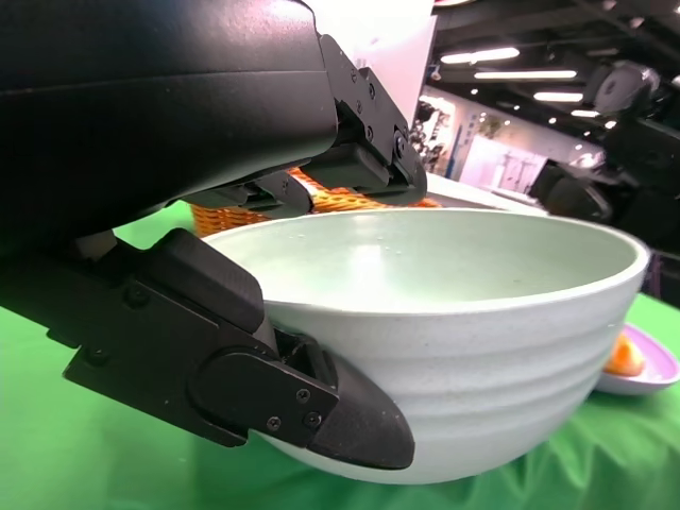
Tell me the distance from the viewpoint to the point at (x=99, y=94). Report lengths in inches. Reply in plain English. Looks like 1.9 inches.
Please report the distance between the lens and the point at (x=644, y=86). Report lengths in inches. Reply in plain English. 9.1 inches or so.
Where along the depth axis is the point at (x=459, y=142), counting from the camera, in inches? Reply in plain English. 243.0 inches.
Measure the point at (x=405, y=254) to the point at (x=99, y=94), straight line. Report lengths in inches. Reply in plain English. I'd say 8.0 inches.
